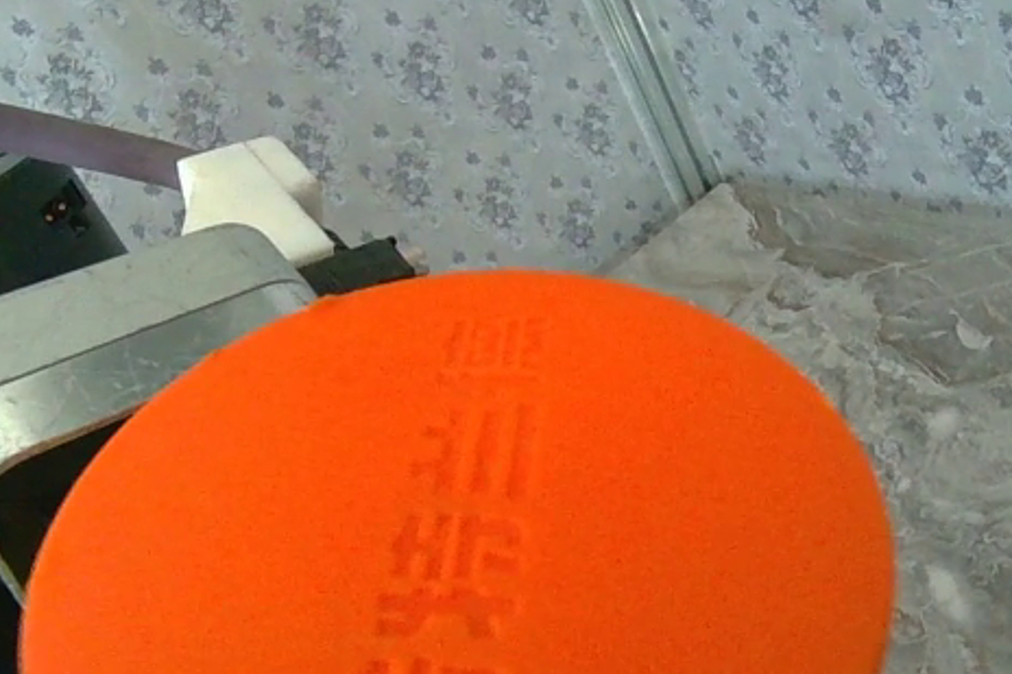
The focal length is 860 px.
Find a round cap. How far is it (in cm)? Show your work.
Location: (461, 620)
Edges: (27, 607), (890, 607)
Span in the image = 890 - 27 = 863 px
True span ≈ 5.3 cm
Distance from the camera = focal length * true span / span in the image = 860 * 5.3 / 863 = 5.3 cm
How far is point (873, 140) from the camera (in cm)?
62.6
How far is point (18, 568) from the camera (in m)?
0.085
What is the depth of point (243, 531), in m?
0.056
